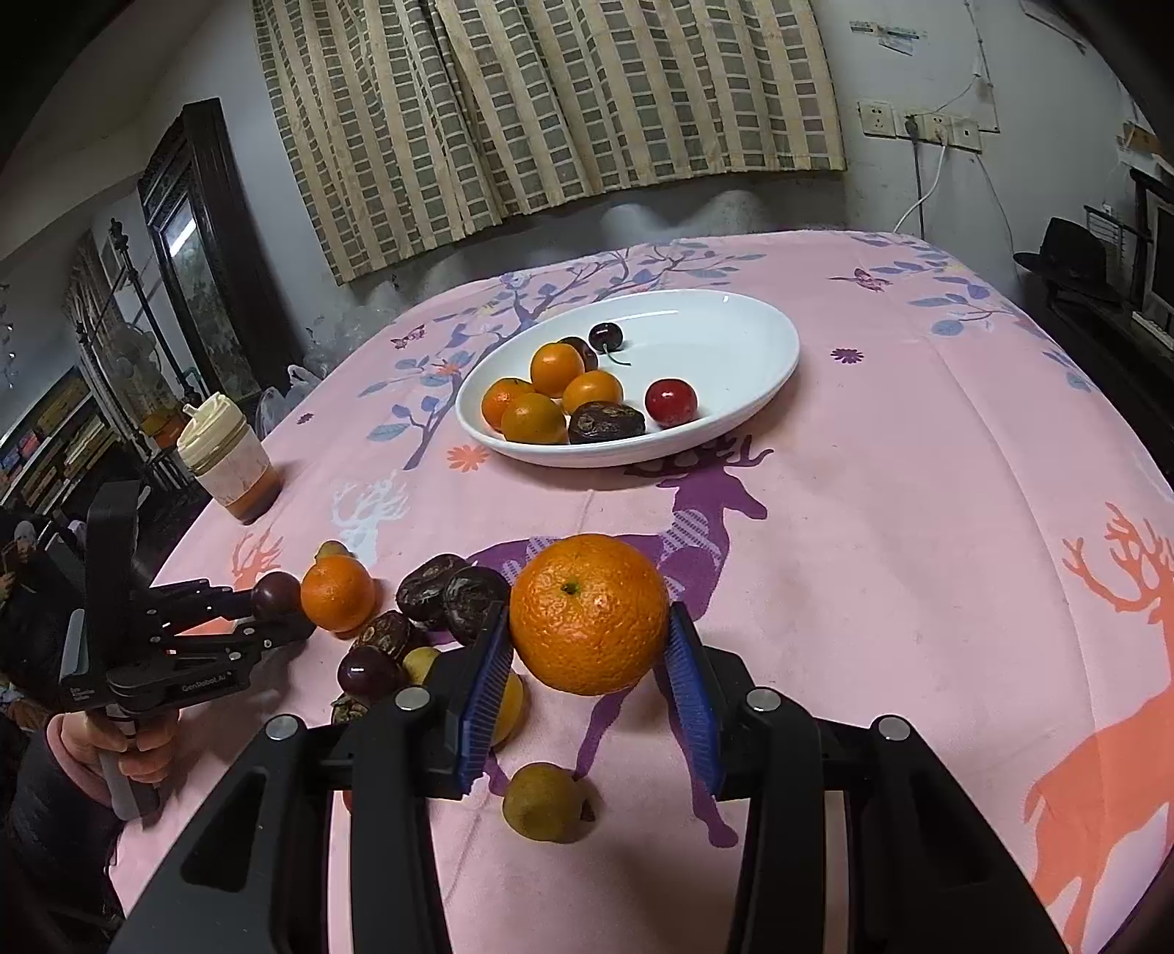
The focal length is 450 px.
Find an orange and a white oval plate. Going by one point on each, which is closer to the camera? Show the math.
Orange: at (588, 604), depth ≈ 10.3 cm
White oval plate: at (727, 343), depth ≈ 33.1 cm
Compare the depths: 10.3 < 33.1
Answer: orange
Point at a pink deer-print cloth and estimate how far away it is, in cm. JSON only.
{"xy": [907, 538], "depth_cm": 17.0}
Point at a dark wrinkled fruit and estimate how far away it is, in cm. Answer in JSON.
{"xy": [475, 588], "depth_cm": 19.3}
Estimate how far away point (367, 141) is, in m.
0.83
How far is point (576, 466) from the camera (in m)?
0.25
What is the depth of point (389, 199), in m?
0.95
